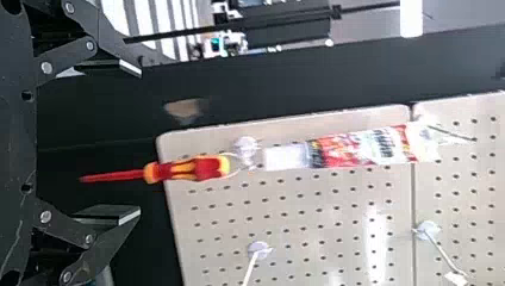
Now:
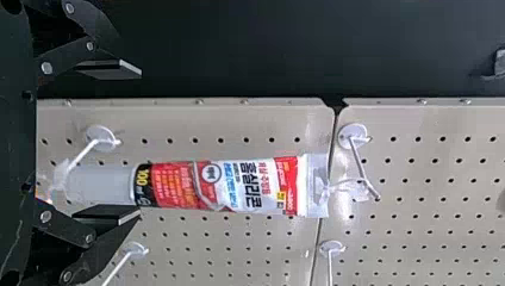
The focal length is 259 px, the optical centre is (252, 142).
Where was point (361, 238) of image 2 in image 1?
[451, 217]
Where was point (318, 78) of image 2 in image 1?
[388, 91]
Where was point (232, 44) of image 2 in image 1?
[327, 76]
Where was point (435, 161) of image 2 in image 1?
[493, 137]
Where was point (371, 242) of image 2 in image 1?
[460, 220]
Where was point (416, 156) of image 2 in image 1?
[477, 135]
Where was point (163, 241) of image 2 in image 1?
[284, 238]
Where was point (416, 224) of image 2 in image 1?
[494, 197]
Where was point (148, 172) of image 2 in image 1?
[316, 141]
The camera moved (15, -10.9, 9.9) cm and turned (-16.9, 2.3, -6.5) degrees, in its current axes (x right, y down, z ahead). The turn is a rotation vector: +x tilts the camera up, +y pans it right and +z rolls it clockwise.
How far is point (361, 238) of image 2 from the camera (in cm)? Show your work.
Match in image 1: (451, 217)
Lens distortion: small
Without the rotation = (451, 217) rotated by (16.9, -2.3, 6.5) degrees = (421, 157)
Parallax in y = 157 - 238 = -81 px
Pixels from centre = 157 - 142 = 15 px
Depth = (focal length * move down - pixels from centre * move ahead) / parallax = (259 * (-10.9) - 15 * 9.9) / (-81) = (-2823.1 - 148.5) / (-81) = -2971.6 / (-81) = 36.7 cm
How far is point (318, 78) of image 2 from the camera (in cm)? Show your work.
Match in image 1: (388, 91)
Lens distortion: small
Without the rotation = (388, 91) rotated by (16.9, -2.3, 6.5) degrees = (397, 24)
Parallax in x = 397 - 318 = 79 px
Pixels from centre = 397 - 252 = 145 px
Depth = (focal length * move right - pixels from centre * move ahead) / parallax = (259 * 15 - 145 * 9.9) / 79 = (3885 - 1435.5) / 79 = 2449.5 / 79 = 31.0 cm
